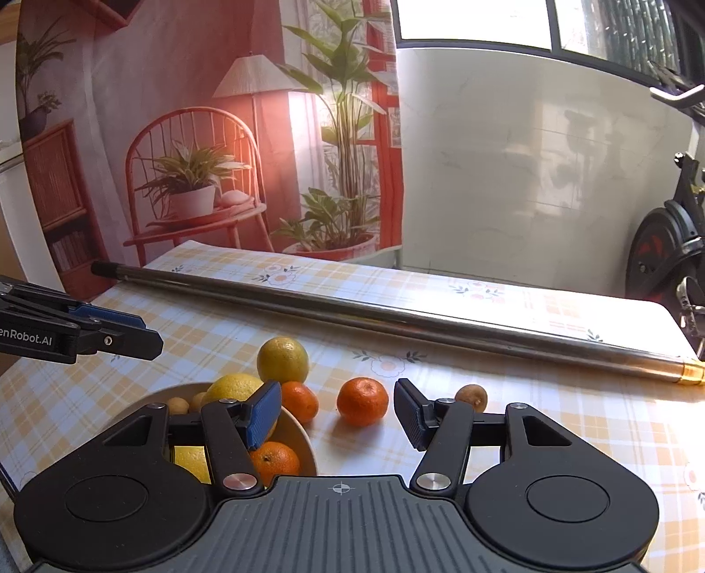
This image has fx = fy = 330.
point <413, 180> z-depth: 49.5 inches.
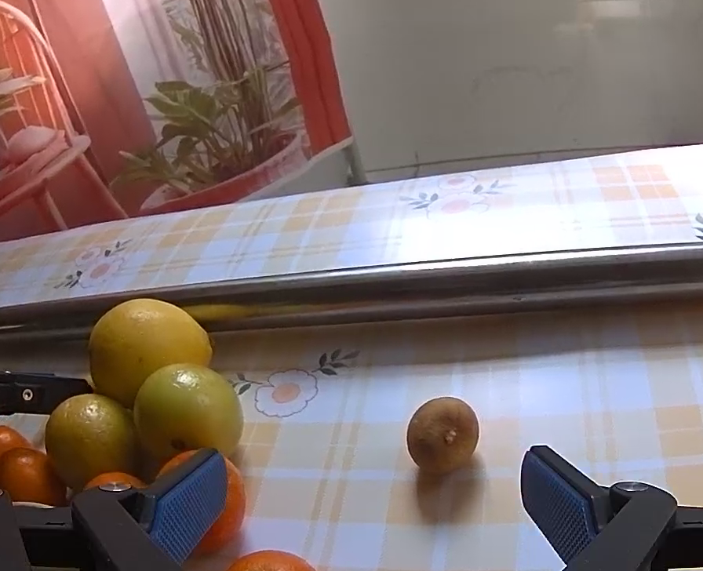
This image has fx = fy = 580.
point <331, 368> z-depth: 11.0 inches.
